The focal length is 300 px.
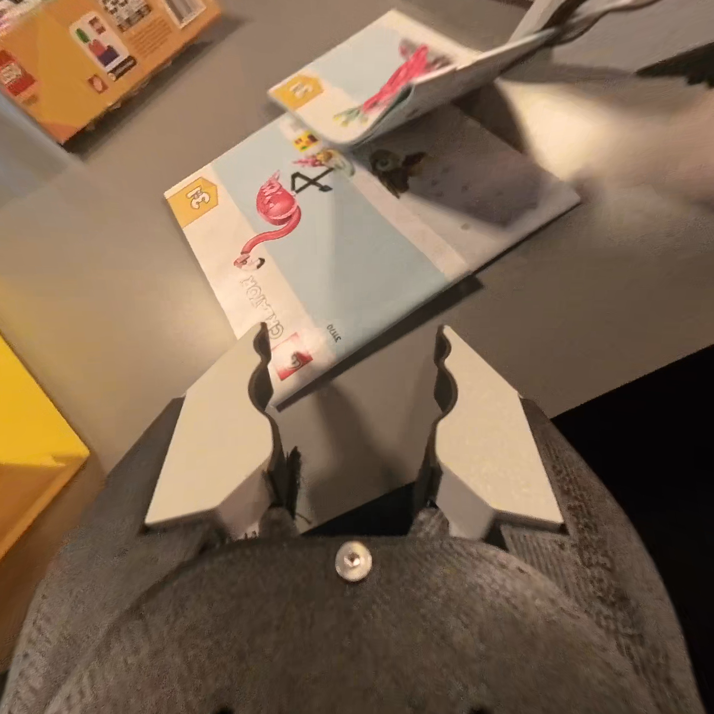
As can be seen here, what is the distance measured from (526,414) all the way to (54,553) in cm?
23.6

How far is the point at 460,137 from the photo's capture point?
19.5cm

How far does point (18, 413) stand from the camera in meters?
0.154

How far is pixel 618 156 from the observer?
0.556ft

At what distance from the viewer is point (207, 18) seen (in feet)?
0.907

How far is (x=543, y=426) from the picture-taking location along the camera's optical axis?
8.1cm

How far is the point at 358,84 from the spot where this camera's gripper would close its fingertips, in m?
0.208

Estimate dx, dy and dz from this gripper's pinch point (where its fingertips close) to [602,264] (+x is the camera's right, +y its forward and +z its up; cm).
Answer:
(12.4, 0.0, 3.2)

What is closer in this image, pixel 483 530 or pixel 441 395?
pixel 483 530

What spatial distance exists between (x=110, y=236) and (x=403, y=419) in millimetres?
257

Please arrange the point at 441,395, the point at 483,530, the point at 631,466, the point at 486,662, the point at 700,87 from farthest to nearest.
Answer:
the point at 700,87
the point at 631,466
the point at 441,395
the point at 483,530
the point at 486,662

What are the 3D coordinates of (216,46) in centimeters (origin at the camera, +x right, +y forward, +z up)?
(-13.4, 28.6, 29.7)

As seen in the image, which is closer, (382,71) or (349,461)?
(349,461)

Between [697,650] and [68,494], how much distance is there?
349 millimetres

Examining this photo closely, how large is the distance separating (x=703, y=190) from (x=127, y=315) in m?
0.340

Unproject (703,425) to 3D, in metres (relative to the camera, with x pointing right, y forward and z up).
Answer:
(0.207, 0.179, -0.041)

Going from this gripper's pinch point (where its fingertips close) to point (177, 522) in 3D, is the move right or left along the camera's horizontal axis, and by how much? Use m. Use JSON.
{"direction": "left", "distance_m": 0.036}

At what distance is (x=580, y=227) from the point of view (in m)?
0.161

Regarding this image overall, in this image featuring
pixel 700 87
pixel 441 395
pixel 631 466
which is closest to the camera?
pixel 441 395

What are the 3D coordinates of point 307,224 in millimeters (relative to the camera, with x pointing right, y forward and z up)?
(-32, 195, 86)

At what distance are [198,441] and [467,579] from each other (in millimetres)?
66

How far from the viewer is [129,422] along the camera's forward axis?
174 millimetres

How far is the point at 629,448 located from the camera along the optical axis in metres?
0.133

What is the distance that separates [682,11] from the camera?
108 millimetres

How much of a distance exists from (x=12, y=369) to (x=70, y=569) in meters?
0.212

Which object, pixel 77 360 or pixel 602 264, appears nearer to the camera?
pixel 602 264

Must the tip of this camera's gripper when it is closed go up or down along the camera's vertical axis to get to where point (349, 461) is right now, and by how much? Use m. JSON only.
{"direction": "down", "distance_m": 0.066}
